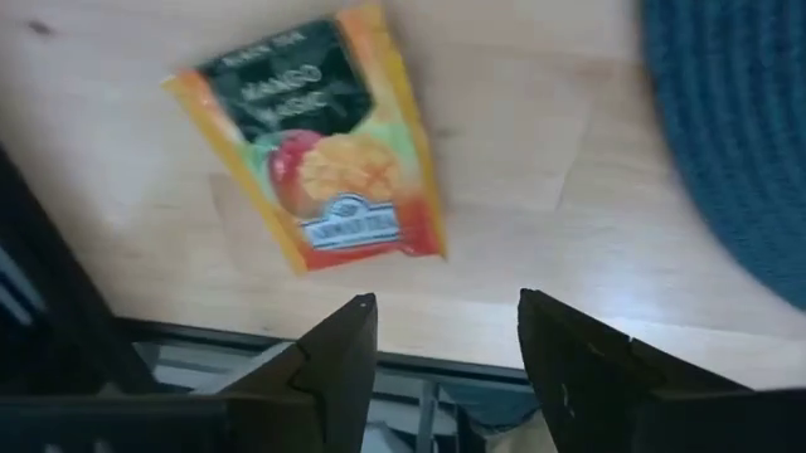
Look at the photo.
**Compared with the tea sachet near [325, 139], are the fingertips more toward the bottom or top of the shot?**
The fingertips are closer to the bottom edge than the tea sachet near [325, 139].

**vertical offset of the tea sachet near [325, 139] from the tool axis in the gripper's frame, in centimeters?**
Target offset 4.1 centimetres up.

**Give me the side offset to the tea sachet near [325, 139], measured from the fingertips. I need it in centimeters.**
It's 3.2 centimetres left.

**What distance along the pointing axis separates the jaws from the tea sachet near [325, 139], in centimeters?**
Approximately 1.7 centimetres.

